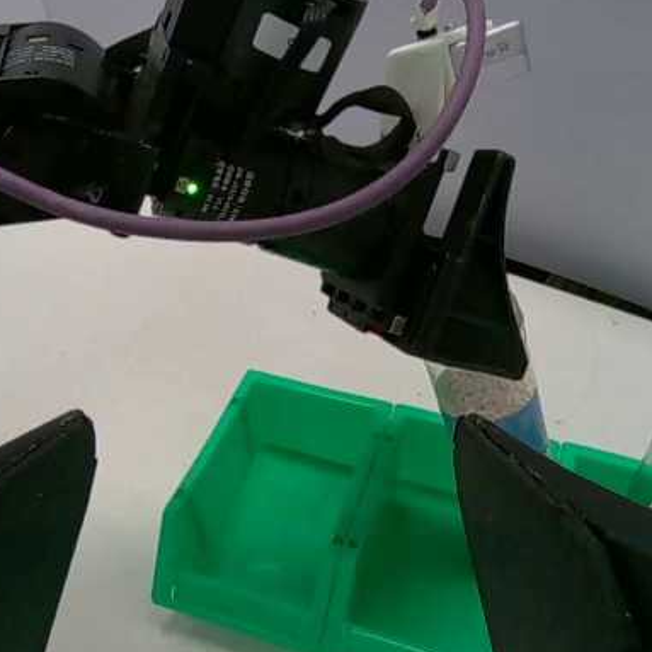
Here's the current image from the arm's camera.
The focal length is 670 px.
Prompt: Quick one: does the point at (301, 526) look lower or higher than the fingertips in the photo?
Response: Lower

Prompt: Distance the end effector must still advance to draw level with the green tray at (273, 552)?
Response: 11.9 centimeters

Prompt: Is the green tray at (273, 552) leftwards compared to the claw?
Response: Yes

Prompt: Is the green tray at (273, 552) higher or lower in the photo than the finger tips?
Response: Lower

